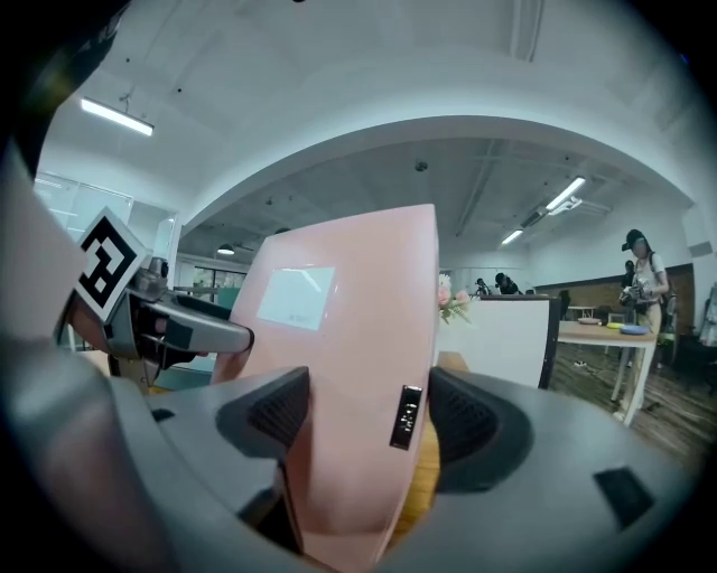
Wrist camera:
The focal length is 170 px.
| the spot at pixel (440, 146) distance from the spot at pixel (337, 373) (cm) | 346.2 |
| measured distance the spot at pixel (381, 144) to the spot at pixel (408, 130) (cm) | 23.9 |
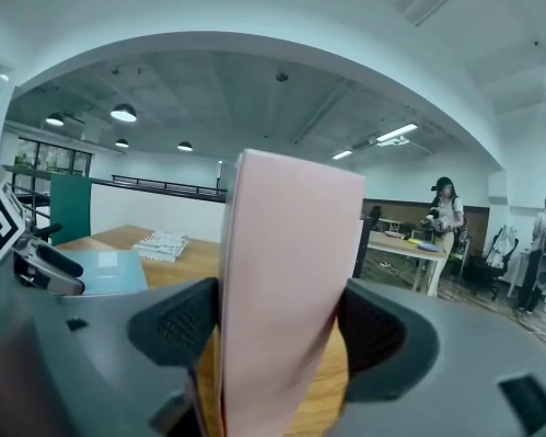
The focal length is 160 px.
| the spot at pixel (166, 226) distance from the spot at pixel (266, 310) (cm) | 96.4 |
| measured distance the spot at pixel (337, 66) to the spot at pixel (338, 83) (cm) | 228.7 |
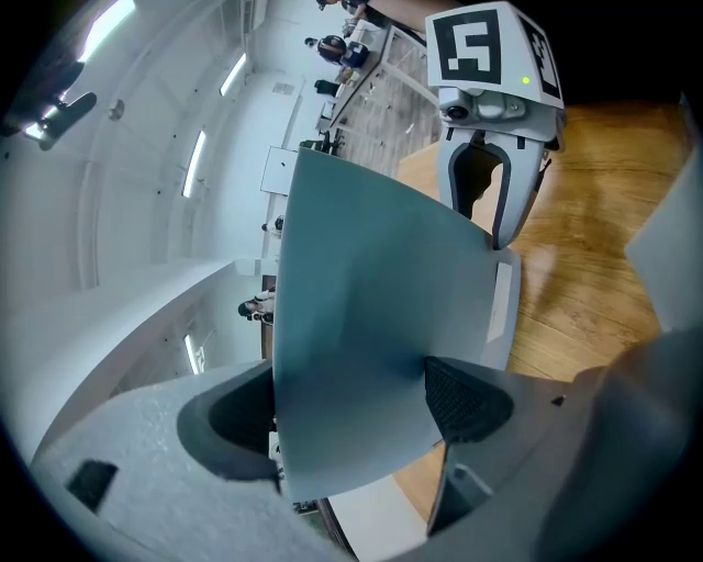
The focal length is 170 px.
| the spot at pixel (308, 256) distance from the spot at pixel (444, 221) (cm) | 9.0 |
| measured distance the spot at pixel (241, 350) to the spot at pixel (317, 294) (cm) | 553.0 |
